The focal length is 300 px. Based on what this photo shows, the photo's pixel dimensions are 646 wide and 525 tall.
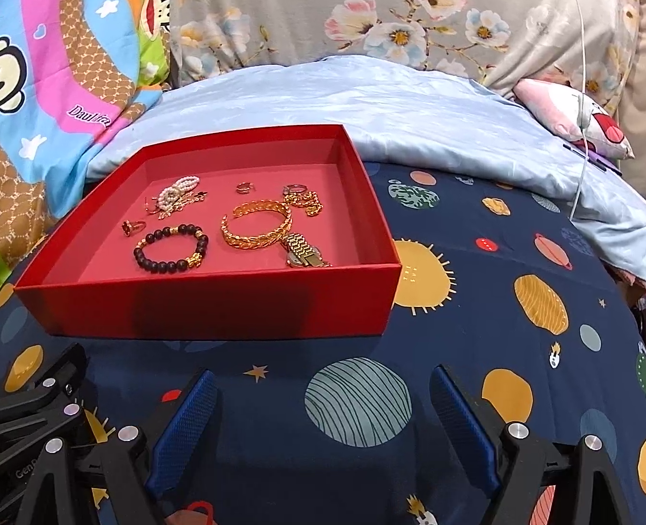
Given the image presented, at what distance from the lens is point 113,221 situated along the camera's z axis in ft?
0.795

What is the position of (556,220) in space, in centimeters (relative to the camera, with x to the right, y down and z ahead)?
(28.6, -6.1, 28.2)

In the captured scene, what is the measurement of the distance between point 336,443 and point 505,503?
8.5 centimetres

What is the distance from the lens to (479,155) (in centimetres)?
31.5

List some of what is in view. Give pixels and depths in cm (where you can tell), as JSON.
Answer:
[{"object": "gold chain bangle", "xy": [256, 225]}, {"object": "gold watch", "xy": [304, 255], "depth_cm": 19.4}, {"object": "dark bead bracelet", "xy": [170, 253]}, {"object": "pale blue quilt", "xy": [395, 107], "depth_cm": 47.3}, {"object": "pink plush pillow", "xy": [572, 118]}, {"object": "red box", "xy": [207, 299], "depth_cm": 12.8}]

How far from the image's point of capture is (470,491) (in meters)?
0.089

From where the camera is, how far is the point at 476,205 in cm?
27.8

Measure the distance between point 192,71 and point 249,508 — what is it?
49.16 inches

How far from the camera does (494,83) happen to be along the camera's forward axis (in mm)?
812

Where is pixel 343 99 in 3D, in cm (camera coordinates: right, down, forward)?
(3.8, -30.7, 49.7)

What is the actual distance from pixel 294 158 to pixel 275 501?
0.315 m

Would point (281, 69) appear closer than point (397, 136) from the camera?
No

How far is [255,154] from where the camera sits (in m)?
0.315

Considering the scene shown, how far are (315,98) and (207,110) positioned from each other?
199mm

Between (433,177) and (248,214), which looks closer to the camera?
(248,214)

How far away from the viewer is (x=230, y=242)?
214 mm

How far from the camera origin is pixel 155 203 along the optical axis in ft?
0.865

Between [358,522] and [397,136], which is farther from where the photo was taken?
[397,136]
